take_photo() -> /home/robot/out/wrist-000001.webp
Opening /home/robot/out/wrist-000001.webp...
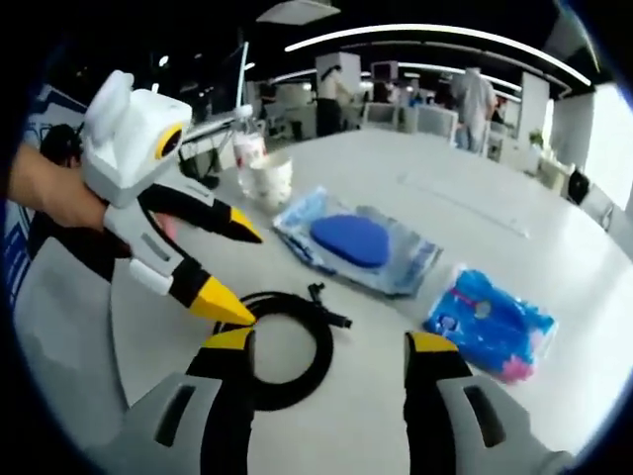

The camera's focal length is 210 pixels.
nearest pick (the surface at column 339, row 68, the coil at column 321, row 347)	coil at column 321, row 347
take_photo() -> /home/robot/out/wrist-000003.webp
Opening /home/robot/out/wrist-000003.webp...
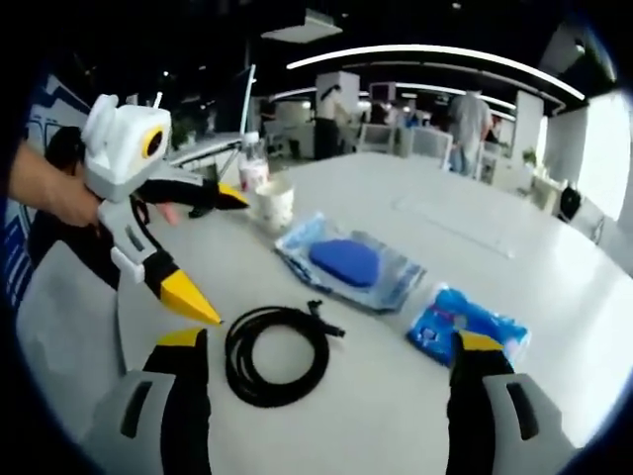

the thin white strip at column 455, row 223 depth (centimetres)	41
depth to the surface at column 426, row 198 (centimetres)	52
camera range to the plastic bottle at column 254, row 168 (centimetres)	36
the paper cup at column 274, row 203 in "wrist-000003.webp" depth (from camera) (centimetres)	32
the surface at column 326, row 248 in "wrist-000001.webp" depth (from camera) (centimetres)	26
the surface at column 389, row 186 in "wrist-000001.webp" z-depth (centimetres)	40
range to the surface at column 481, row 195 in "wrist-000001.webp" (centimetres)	38
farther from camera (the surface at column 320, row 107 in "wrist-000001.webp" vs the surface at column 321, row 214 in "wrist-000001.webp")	surface at column 320, row 107 in "wrist-000001.webp"
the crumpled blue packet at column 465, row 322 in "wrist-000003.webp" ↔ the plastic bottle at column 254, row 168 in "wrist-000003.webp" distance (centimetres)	40
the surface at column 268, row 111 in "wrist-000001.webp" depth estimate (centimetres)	390
